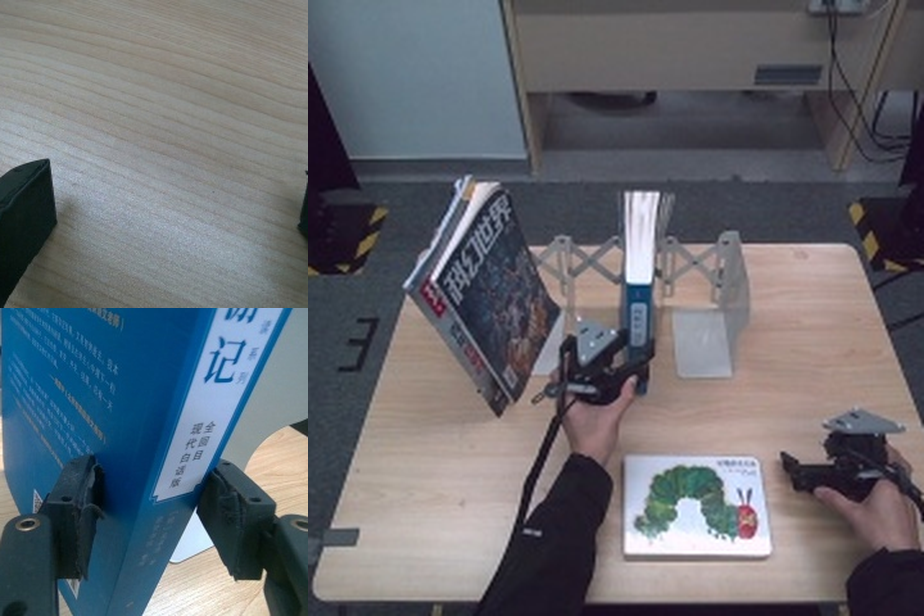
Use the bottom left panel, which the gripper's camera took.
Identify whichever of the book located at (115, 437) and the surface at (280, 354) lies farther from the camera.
the surface at (280, 354)
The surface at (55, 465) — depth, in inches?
4.9 inches
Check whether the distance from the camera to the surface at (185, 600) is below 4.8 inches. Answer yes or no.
no
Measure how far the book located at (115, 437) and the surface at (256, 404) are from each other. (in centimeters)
17.9 centimeters
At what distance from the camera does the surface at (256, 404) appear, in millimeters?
226 millimeters
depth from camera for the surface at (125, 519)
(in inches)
3.1 inches
